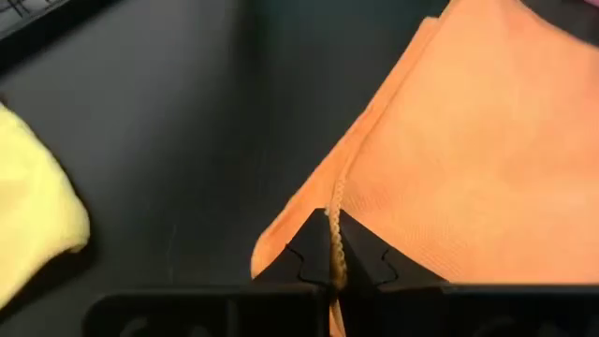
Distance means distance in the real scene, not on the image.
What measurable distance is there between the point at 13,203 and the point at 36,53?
0.221m

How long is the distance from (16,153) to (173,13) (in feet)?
0.723

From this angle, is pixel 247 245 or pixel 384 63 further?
pixel 384 63

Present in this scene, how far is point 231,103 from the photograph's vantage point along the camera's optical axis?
0.248 meters

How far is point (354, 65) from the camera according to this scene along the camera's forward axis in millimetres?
264

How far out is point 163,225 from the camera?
0.615ft

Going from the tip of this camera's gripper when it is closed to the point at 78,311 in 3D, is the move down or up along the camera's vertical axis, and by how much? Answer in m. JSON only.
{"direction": "down", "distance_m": 0.056}

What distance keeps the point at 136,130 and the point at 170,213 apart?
90mm

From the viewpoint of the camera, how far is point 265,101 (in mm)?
246

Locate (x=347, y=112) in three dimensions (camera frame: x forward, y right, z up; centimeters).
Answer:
(23.1, 3.5, 4.5)

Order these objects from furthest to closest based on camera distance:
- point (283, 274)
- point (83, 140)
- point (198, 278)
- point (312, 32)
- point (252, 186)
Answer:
point (312, 32), point (83, 140), point (252, 186), point (198, 278), point (283, 274)

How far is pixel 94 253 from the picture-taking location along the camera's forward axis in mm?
180

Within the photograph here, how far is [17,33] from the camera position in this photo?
0.328 metres

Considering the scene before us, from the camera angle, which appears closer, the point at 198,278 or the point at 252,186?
the point at 198,278

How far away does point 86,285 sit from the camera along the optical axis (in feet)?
0.554

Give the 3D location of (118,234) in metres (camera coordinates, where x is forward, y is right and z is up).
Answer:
(0.186, -0.114, -0.039)

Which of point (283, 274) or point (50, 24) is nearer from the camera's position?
point (283, 274)

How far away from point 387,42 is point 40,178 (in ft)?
0.975

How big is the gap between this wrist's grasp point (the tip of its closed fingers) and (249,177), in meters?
0.105

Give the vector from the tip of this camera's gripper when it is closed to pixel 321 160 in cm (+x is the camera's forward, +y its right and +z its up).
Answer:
(9.7, 0.3, 2.7)

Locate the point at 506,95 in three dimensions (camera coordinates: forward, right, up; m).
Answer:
(0.218, 0.149, 0.056)

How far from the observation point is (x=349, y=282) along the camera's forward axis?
3.06 inches

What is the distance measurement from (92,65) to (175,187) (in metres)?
0.197

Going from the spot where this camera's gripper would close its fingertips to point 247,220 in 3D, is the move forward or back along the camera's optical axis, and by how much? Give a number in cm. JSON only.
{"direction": "forward", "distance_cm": 7.5}

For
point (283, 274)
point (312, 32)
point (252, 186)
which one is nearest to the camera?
point (283, 274)

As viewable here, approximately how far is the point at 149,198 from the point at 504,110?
25.2cm

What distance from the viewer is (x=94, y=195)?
0.206 meters
